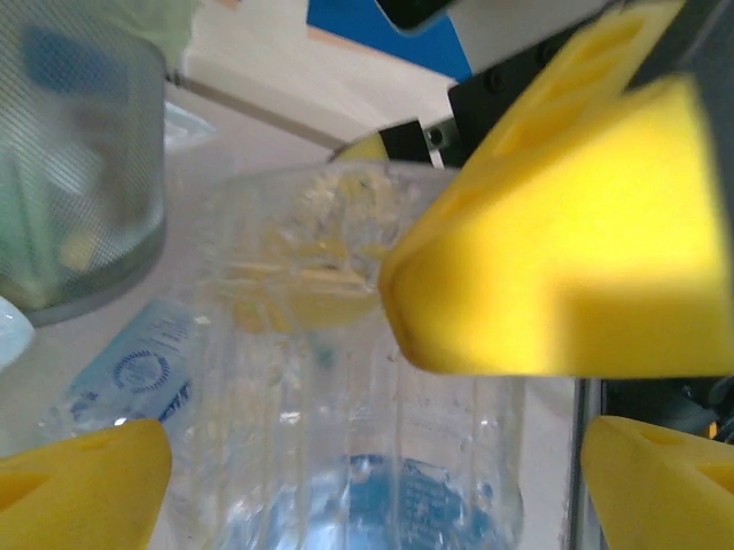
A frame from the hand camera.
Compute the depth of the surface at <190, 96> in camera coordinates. 0.669 m
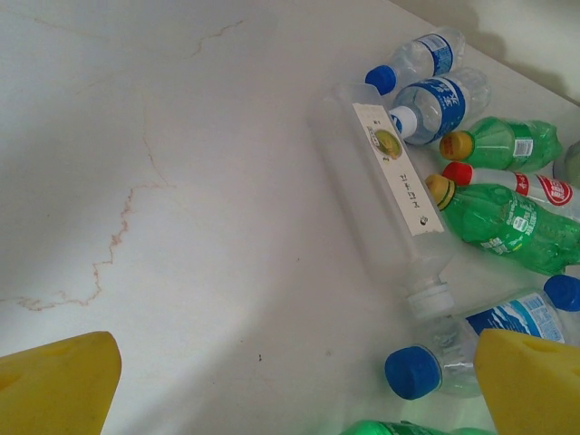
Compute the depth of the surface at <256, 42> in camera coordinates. 0.380 m
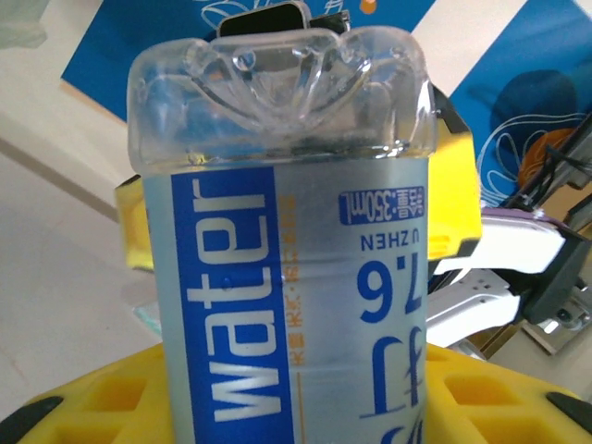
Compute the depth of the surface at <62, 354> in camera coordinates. 0.337 m
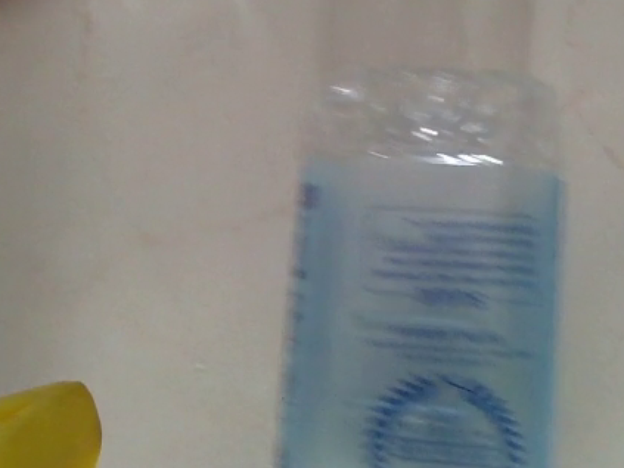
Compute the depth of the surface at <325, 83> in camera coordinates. 0.179 m
